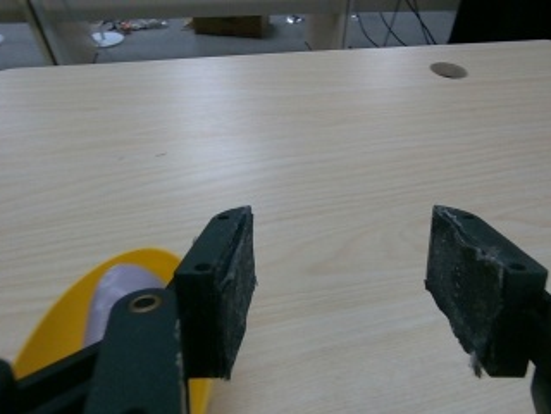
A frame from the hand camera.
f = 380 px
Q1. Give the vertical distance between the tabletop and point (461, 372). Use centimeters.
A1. ~0.0 cm.

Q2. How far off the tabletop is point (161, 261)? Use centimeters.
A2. ~5.4 cm.

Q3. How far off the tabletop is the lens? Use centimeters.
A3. ~20.4 cm.

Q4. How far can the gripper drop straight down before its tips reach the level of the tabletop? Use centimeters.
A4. ~12.1 cm.

